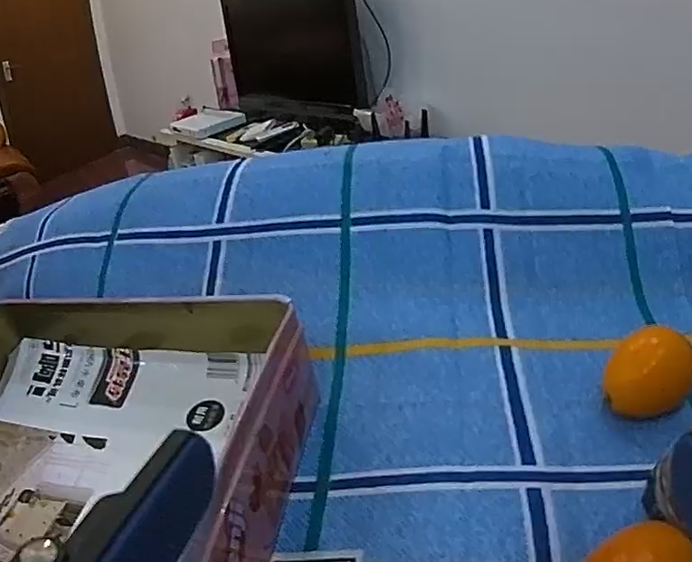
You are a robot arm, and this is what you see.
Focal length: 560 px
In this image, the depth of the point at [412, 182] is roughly 313 millimeters.
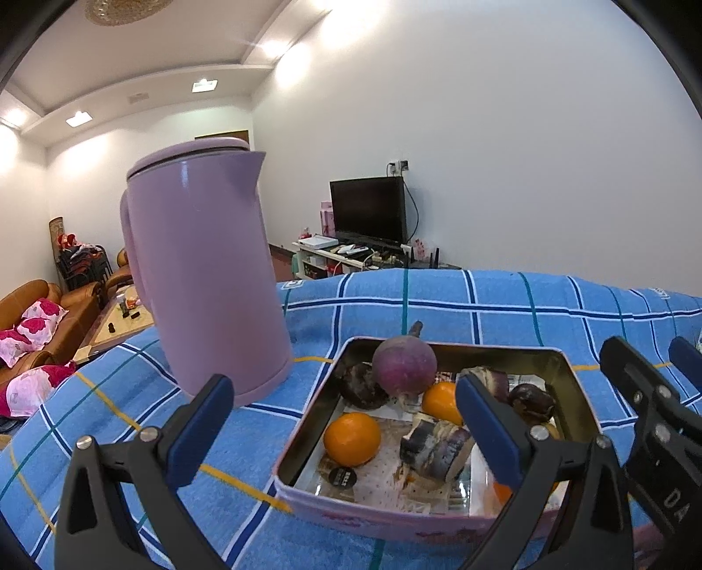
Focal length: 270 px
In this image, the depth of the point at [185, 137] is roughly 3020 millimeters.
